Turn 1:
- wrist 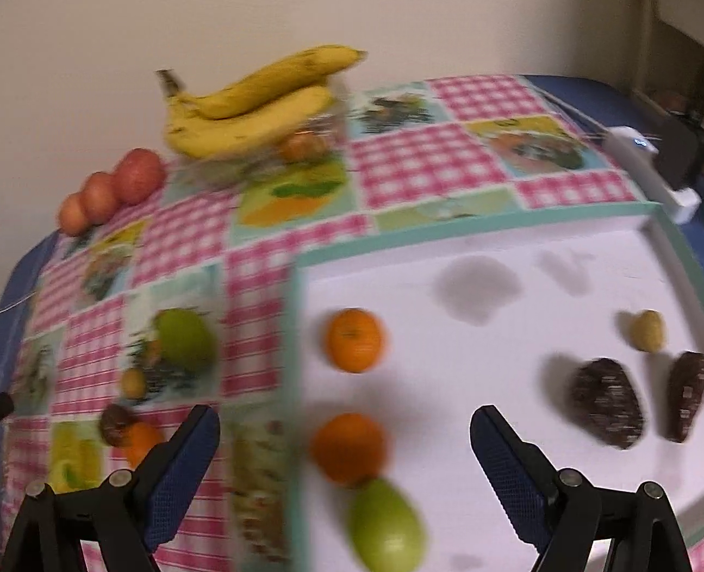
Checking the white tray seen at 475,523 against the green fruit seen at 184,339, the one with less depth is the white tray.
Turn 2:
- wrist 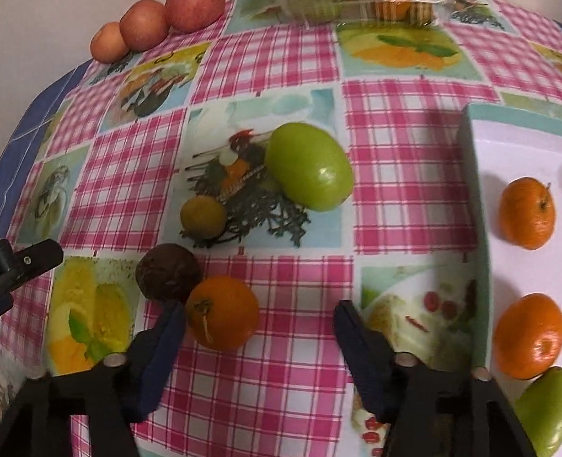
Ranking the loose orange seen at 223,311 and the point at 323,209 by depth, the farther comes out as the point at 323,209.
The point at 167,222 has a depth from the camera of 17.6cm.
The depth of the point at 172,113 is 21.4cm.
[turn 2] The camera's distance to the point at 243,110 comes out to 19.3cm.
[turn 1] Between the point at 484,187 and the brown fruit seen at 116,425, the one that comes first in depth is the brown fruit seen at 116,425.
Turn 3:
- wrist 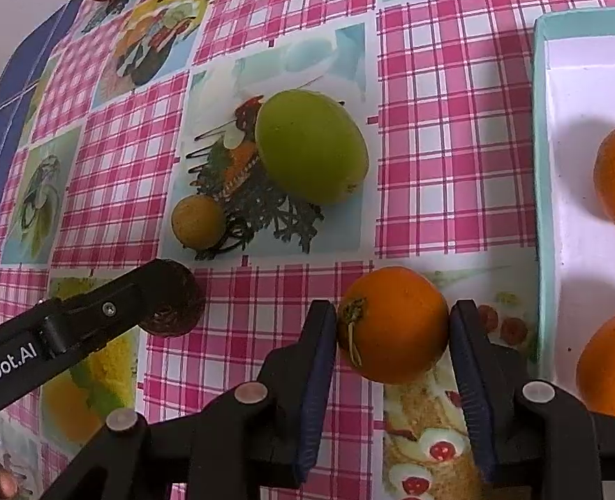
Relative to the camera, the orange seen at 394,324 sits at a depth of 10.9cm.
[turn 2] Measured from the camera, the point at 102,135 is 23.7cm away.
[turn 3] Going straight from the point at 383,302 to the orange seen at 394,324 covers 0.7cm.
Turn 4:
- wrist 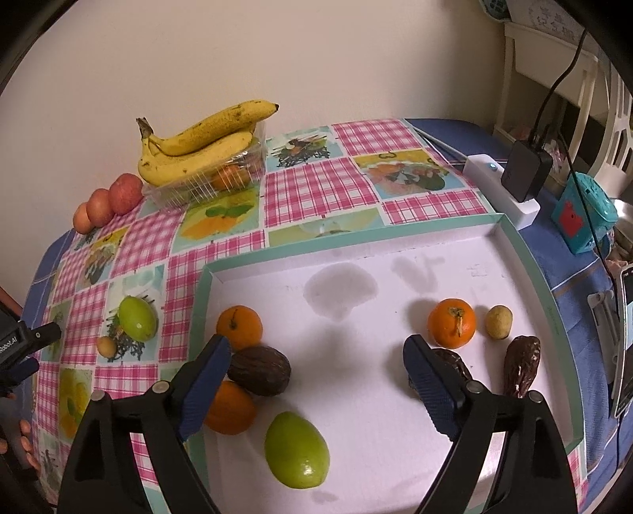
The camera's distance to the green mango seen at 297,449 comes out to 10.9cm.
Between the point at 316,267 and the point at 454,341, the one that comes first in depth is the point at 454,341.
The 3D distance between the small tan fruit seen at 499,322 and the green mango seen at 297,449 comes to 16.2cm.
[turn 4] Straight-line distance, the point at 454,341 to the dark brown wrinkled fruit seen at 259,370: 12.9cm.
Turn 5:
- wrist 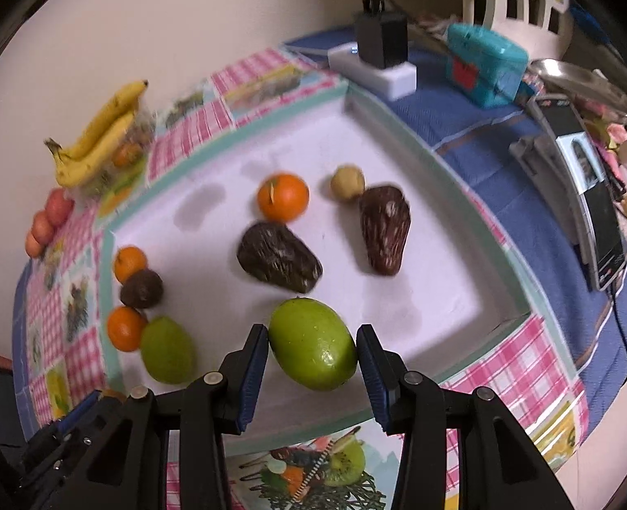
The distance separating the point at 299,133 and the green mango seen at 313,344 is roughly 18.8cm.
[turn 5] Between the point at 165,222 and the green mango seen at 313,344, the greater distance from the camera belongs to the point at 165,222.
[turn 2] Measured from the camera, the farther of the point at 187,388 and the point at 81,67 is the point at 81,67.
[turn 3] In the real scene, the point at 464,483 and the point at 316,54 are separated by 20.1cm, point to point.
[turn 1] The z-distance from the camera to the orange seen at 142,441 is 17.0cm.
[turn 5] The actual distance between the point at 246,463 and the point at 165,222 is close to 22.0cm.
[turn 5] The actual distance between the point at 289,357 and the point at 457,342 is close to 10.0cm.
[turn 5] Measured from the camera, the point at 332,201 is 17.9cm away.
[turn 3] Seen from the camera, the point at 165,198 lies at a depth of 23.0cm.
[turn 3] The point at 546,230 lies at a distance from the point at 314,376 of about 7.5cm.
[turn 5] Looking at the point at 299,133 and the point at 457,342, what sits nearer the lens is the point at 457,342.
